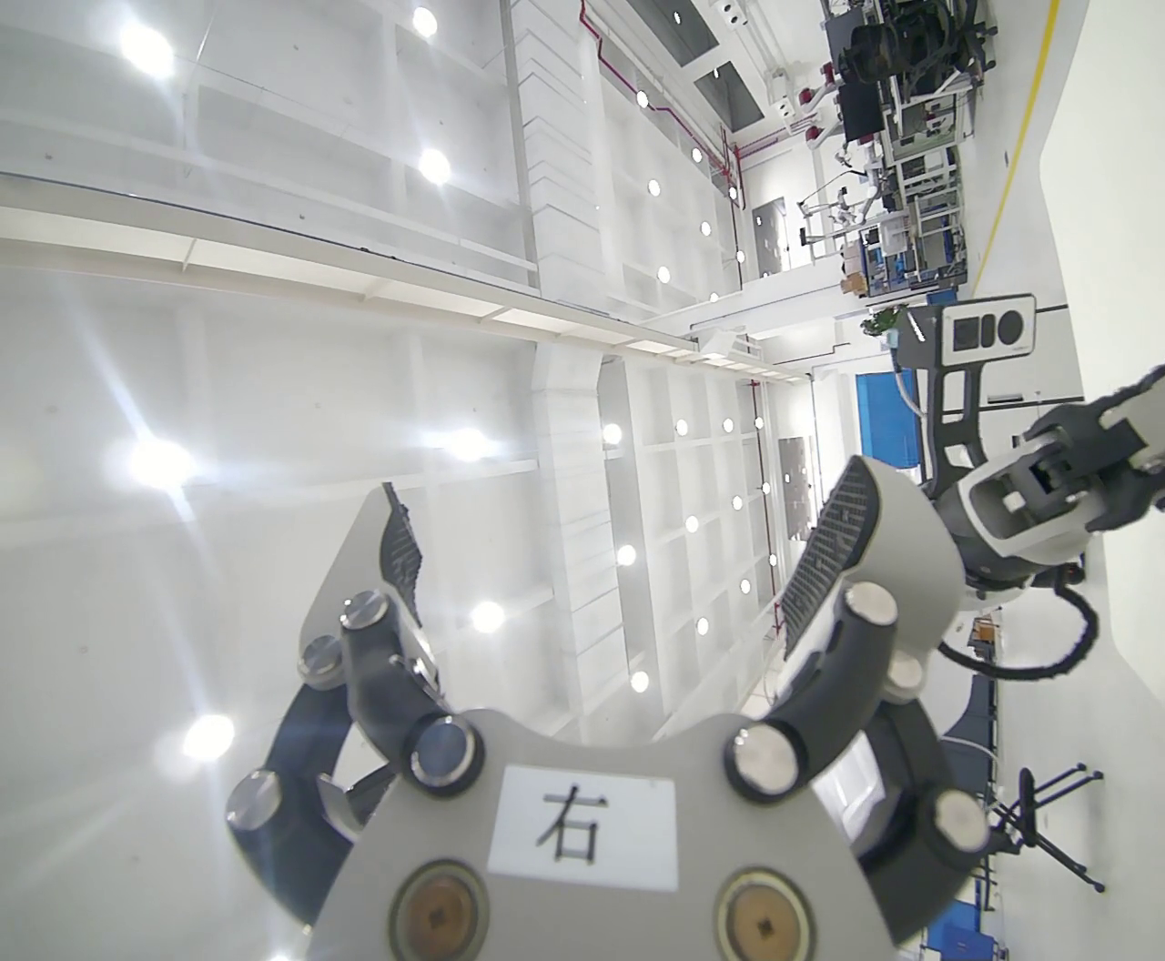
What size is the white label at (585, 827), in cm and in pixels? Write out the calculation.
Actual size: about 2.5 cm
Edges: (496, 819), (676, 836)
Apparent size = sqrt((676 - 496)^2 + (836 - 819)^2) = 181 px
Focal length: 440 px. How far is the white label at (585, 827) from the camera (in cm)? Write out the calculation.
Depth = focal length * actual size / apparent size = 440 * 2.5 / 181 = 6.1 cm
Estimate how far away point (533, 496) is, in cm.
431.9
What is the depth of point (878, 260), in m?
5.38
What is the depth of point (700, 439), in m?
6.76
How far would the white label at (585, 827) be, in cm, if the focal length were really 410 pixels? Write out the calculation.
Depth = focal length * actual size / apparent size = 410 * 2.5 / 181 = 5.7 cm
